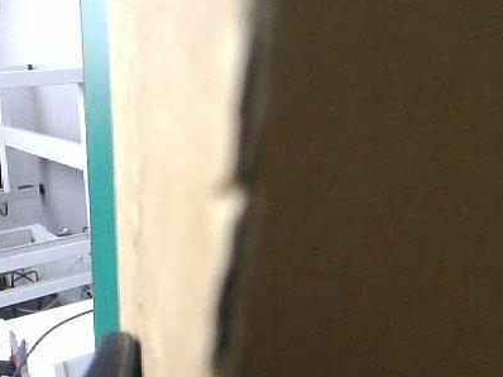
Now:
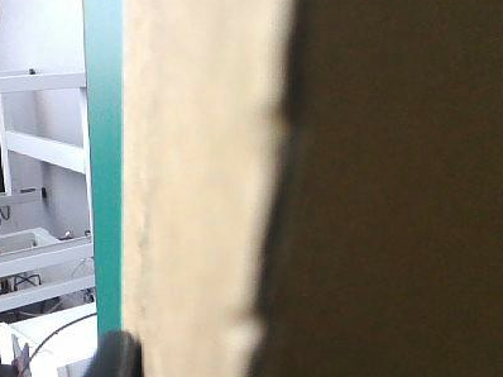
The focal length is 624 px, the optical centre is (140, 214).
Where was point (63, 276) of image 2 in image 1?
[61, 272]
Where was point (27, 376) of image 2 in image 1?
[24, 372]
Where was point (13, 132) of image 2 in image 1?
[10, 128]
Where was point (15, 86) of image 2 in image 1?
[13, 82]
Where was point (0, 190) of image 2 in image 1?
out of view
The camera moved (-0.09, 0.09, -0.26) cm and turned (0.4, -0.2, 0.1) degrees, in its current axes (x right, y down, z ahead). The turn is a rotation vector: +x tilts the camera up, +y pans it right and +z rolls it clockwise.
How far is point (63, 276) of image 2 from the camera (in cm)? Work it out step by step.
Match in image 1: (61, 272)
Lens distortion: small
With the camera's turn undone = (61, 272) rotated by (-0.4, 0.2, -0.1) degrees = (63, 277)
Parallax in y = 277 - 276 = 1 px, too small to triangulate
Depth by eye ≈ 250.3 cm
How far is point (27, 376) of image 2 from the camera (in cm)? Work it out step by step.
Match in image 1: (24, 372)
Lens distortion: small
With the camera's turn undone = (24, 372) rotated by (-0.4, 0.2, -0.1) degrees = (26, 377)
Parallax in x = 26 - 27 = -1 px, too small to triangulate
Depth by eye ≈ 170.6 cm
